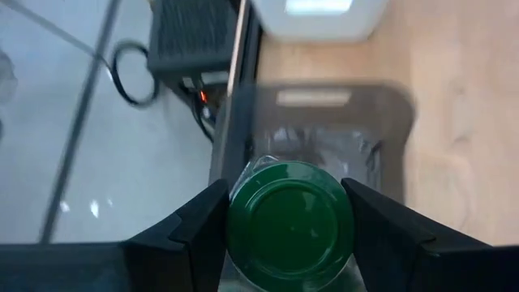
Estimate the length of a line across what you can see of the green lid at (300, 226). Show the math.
Actual size ≈ 4.2 cm
Edge pixels: (228, 226), (353, 226)
Apparent size = 353 - 228 = 125 px
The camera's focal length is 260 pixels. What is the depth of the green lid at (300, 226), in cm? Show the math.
Depth = focal length * actual size / apparent size = 260 * 4.2 / 125 = 8.7 cm
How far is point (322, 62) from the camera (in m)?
0.282
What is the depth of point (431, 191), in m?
0.230
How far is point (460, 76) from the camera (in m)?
0.250
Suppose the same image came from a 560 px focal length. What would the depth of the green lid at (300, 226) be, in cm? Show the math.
Depth = focal length * actual size / apparent size = 560 * 4.2 / 125 = 18.8 cm
